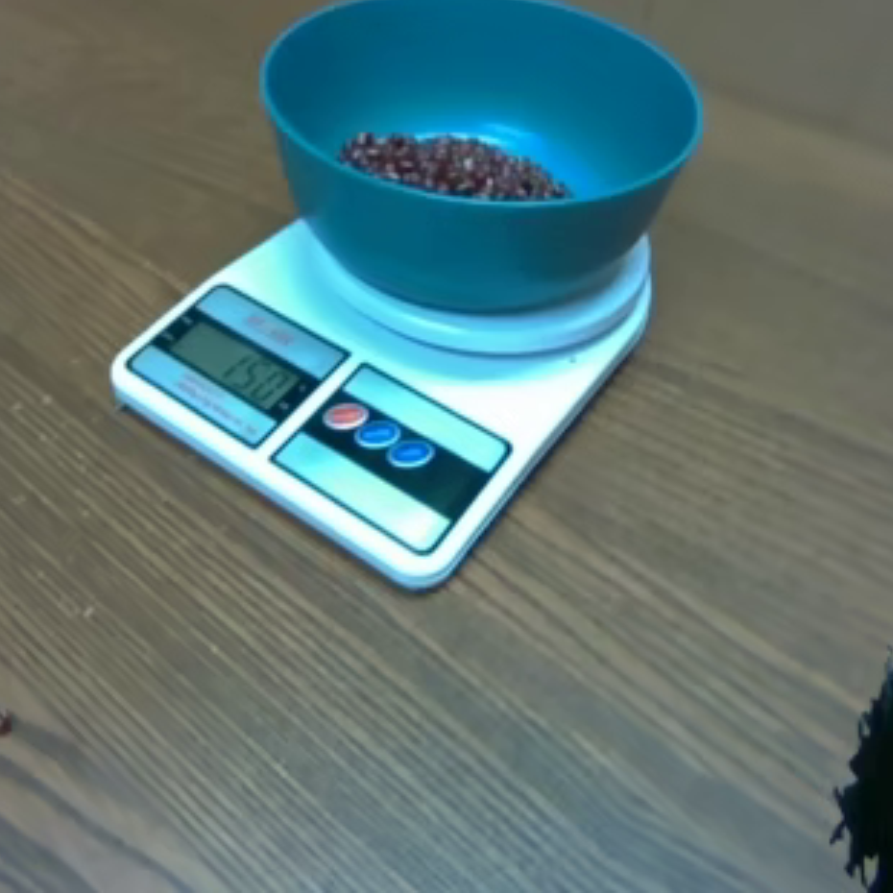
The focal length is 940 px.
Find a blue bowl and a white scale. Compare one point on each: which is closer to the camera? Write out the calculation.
Blue bowl: pixel (505, 70), depth ≈ 42.7 cm
White scale: pixel (384, 407), depth ≈ 34.2 cm
Depths: 34.2 < 42.7
Closer to the camera: white scale
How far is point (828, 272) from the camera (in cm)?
46.4
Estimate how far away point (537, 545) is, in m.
0.328
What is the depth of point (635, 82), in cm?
39.1
